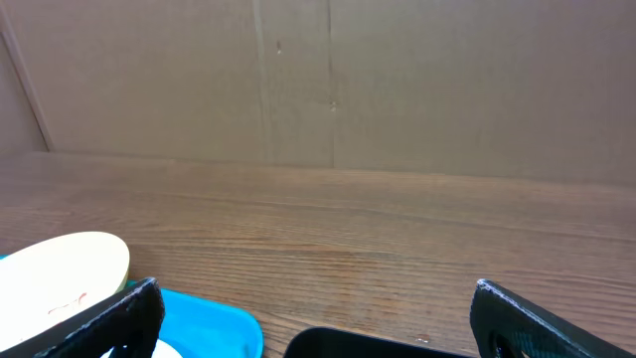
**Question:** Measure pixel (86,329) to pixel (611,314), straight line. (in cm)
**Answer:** Around 41 cm.

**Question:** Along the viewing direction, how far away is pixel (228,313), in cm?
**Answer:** About 32 cm.

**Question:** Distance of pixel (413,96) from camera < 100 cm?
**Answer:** yes

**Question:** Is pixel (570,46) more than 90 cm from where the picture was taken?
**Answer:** no

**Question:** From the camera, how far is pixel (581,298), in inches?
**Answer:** Its depth is about 13 in.

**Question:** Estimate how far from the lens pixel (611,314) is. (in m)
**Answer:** It's 0.30 m away.

